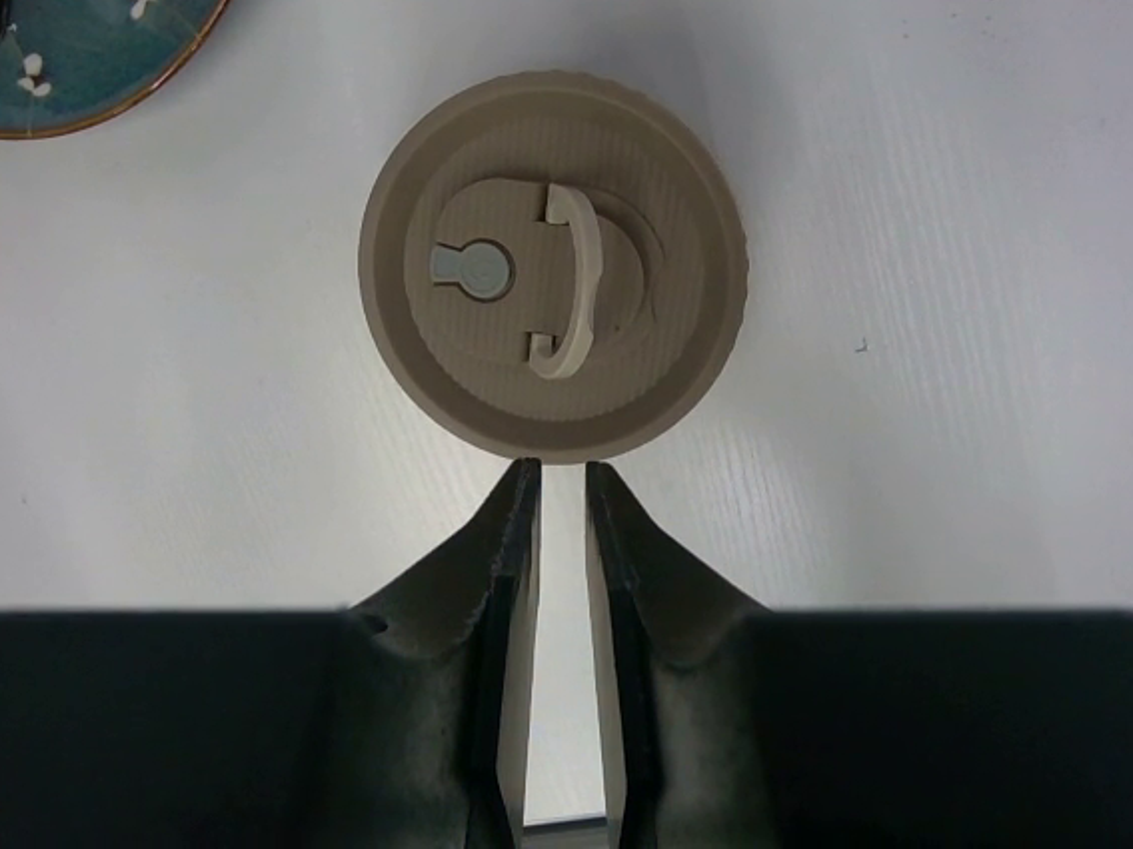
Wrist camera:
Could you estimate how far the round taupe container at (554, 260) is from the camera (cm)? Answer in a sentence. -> The round taupe container at (554, 260) has a depth from the camera of 22.6 cm.
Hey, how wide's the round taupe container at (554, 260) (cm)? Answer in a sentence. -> Width-wise, the round taupe container at (554, 260) comes in at 11.3 cm.
